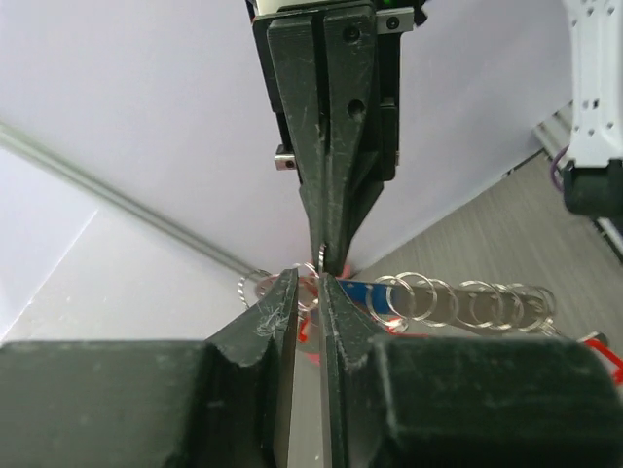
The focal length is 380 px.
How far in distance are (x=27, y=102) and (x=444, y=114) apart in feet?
2.650

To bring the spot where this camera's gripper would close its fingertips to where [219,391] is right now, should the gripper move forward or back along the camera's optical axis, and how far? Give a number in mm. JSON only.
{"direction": "back", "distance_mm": 106}

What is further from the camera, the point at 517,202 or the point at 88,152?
the point at 88,152

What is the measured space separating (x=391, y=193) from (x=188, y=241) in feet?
1.675

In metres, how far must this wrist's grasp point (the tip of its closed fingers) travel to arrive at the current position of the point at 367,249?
0.825

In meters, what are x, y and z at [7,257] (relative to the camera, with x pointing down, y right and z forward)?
(0.040, -0.554, 0.684)

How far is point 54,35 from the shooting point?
0.649m

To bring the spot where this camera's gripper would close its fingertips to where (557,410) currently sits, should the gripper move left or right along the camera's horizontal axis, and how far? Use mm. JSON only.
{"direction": "right", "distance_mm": 22}

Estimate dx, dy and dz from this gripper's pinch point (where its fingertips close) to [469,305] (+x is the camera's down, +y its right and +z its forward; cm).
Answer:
(1.6, 7.7, 3.1)

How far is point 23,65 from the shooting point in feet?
2.258

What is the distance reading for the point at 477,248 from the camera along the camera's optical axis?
27.13 inches

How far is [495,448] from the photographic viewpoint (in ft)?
0.094

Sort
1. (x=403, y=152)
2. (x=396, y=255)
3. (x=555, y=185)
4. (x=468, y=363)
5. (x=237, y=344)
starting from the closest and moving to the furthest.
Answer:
1. (x=468, y=363)
2. (x=237, y=344)
3. (x=555, y=185)
4. (x=403, y=152)
5. (x=396, y=255)

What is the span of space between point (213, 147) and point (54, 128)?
327mm

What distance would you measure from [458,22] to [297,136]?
567 mm

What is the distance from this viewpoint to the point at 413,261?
0.806 meters

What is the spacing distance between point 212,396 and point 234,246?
971 millimetres

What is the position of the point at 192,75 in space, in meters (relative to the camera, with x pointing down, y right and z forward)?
(-0.291, -0.217, 0.688)

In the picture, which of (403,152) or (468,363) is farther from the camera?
(403,152)

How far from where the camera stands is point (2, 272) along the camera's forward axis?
66.9 cm

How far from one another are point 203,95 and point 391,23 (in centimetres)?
60.8

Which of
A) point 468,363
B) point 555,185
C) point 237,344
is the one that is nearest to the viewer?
point 468,363

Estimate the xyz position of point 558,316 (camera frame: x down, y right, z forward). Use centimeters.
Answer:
(11.0, 33.7, 51.5)

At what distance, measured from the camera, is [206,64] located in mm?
674

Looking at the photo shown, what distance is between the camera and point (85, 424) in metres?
0.029

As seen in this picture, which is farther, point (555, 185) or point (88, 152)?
point (88, 152)

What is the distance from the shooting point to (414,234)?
87.0 centimetres
